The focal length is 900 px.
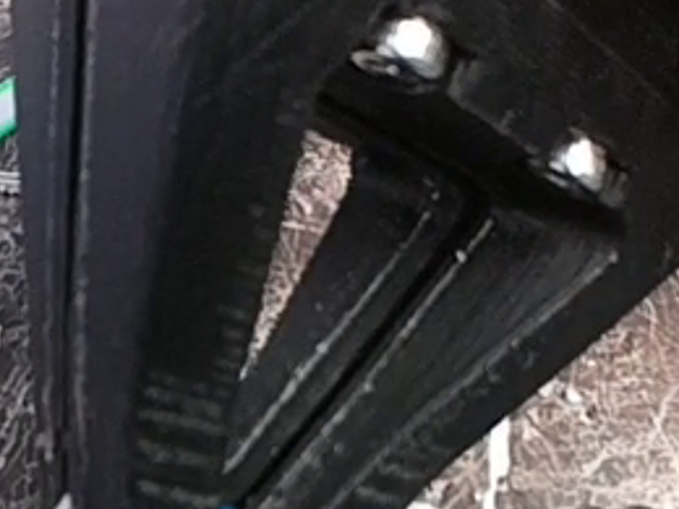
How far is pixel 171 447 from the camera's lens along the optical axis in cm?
6.8

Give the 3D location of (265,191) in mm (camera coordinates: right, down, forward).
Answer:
(-5, -4, 60)

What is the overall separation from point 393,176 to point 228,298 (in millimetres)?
43

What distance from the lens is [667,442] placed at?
0.820ft

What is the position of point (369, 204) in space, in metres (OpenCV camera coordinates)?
(0.003, -0.006, 0.104)

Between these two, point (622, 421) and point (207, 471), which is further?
point (622, 421)

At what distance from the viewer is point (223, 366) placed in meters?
0.07

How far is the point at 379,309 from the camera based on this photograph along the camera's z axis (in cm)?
9.1

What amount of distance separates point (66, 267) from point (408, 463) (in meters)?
0.04

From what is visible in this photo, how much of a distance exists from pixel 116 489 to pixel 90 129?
2.8cm

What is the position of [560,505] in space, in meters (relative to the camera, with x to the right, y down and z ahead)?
(0.062, 0.068, 0.237)

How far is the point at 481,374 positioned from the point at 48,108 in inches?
1.79

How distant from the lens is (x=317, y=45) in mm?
56

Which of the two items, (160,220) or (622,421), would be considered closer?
(160,220)

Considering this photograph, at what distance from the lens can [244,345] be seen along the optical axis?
0.07 metres

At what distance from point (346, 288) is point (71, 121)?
0.04 m

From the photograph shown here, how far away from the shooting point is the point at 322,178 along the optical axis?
30.4cm

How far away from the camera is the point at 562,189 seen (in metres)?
0.08

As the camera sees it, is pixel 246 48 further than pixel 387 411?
No

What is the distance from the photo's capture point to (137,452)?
0.07 m

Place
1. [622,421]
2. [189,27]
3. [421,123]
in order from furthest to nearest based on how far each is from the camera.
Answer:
1. [622,421]
2. [421,123]
3. [189,27]

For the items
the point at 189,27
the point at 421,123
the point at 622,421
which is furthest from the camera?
the point at 622,421

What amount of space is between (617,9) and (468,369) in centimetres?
3.5
